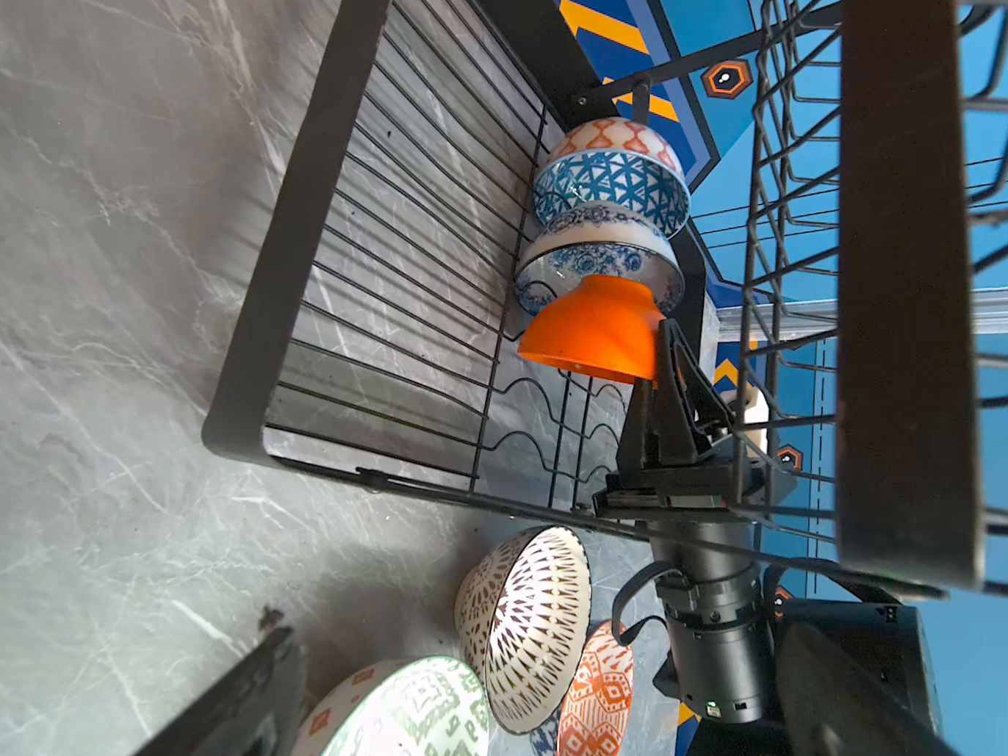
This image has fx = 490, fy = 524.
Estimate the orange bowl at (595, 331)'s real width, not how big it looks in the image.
0.071 m
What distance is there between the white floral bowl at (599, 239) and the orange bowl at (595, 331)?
0.055 m
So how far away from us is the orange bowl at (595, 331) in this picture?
0.284 m
